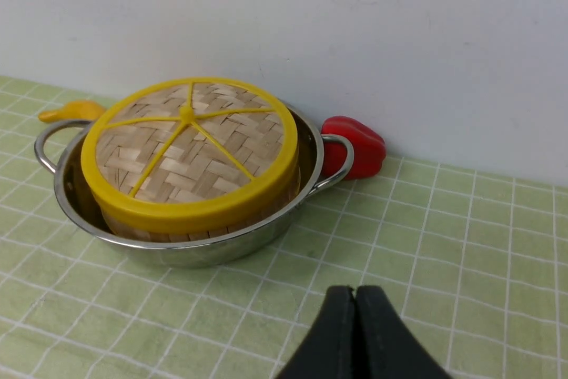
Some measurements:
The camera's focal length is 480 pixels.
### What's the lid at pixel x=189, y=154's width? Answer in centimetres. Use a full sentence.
The real-world width of the lid at pixel x=189, y=154 is close to 21cm.

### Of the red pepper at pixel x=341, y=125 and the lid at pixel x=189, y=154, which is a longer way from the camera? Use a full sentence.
When the red pepper at pixel x=341, y=125 and the lid at pixel x=189, y=154 are compared by camera distance, the farther is the red pepper.

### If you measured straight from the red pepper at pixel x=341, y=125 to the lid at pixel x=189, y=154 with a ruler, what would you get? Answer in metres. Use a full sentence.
As the crow flies, the red pepper at pixel x=341, y=125 to the lid at pixel x=189, y=154 is 0.18m.

